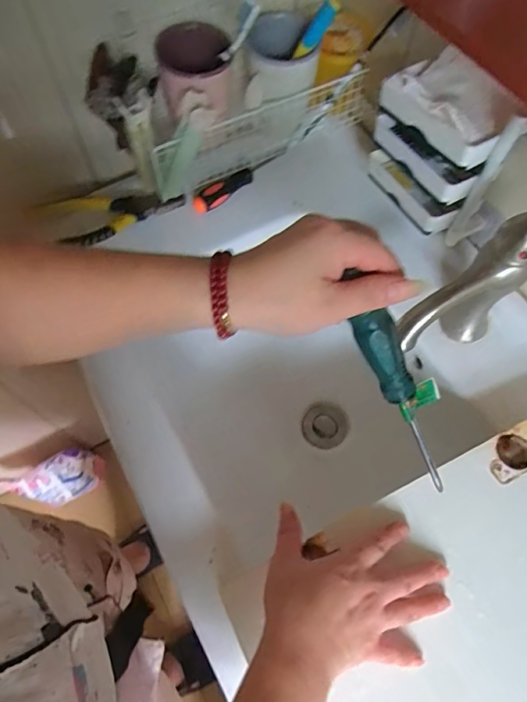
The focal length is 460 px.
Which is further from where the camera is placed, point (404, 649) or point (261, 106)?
point (261, 106)

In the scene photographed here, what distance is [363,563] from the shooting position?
36.4 centimetres

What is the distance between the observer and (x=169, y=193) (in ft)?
1.703

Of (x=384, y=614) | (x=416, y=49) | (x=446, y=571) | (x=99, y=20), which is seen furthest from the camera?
(x=416, y=49)

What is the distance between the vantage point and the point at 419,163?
474 millimetres

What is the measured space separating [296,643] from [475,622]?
169mm

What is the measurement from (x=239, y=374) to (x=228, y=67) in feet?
1.104

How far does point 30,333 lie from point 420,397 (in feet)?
0.898

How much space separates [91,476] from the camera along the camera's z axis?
1.186 meters

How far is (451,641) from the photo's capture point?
1.229ft

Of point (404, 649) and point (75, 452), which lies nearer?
point (404, 649)

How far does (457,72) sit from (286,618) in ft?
1.609

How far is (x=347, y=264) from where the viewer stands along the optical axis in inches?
10.84

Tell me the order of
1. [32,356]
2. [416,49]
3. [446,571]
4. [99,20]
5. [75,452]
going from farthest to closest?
[75,452], [416,49], [99,20], [446,571], [32,356]

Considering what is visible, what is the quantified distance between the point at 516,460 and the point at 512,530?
0.225 feet

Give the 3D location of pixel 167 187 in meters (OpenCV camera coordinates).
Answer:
(-0.105, -0.178, 0.508)

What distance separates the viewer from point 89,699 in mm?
242

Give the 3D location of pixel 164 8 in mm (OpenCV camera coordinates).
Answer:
(-99, -342, 466)

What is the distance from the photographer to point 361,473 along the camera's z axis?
603mm

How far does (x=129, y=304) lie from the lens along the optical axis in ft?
0.917

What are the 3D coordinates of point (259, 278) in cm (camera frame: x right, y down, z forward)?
(-0.2, -4.1, 26.7)

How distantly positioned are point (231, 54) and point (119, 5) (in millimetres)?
109

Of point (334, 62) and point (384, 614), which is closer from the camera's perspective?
point (384, 614)
